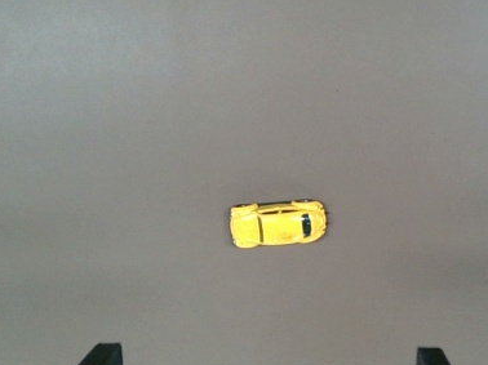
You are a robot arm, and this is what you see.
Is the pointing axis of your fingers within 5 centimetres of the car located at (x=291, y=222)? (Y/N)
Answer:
Y
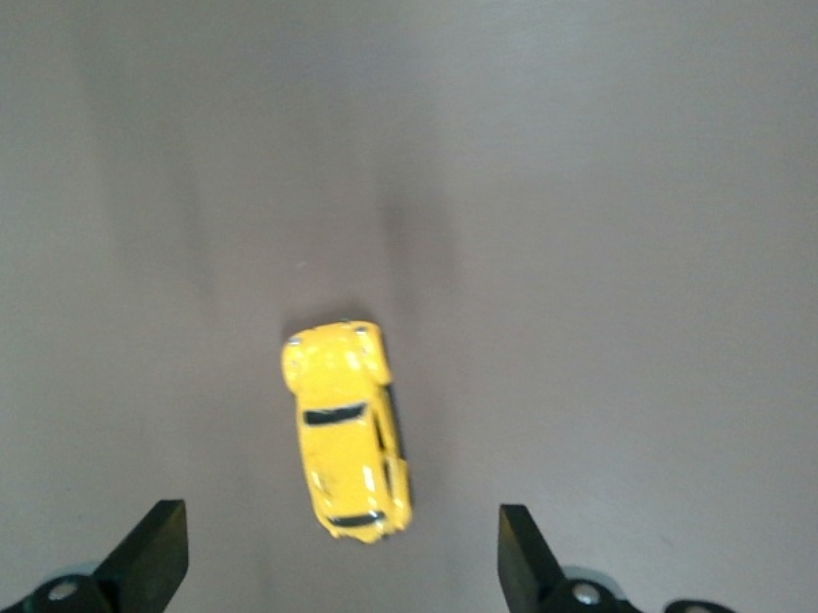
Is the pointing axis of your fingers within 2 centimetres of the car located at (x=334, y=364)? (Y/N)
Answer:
N
